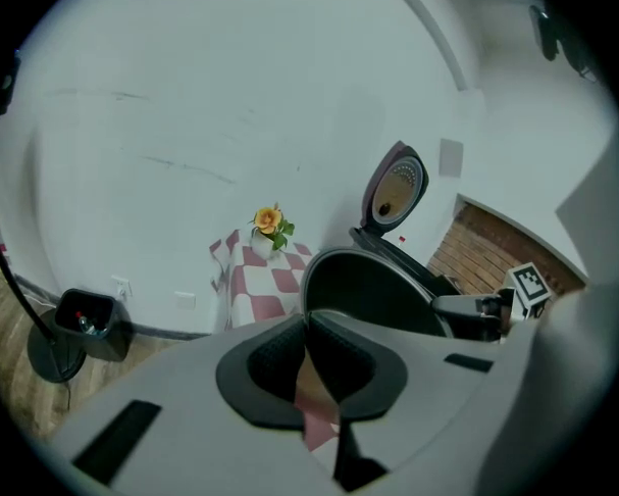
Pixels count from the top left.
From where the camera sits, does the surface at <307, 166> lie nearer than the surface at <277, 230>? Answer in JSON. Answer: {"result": false}
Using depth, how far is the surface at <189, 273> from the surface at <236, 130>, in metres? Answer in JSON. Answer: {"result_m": 0.498}
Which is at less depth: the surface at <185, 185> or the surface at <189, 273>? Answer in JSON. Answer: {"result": "surface at <185, 185>"}
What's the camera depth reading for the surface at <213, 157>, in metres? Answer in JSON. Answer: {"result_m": 0.334}
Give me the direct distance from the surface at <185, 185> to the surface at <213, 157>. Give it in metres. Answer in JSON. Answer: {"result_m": 0.112}
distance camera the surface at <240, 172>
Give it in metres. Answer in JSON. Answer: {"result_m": 0.387}
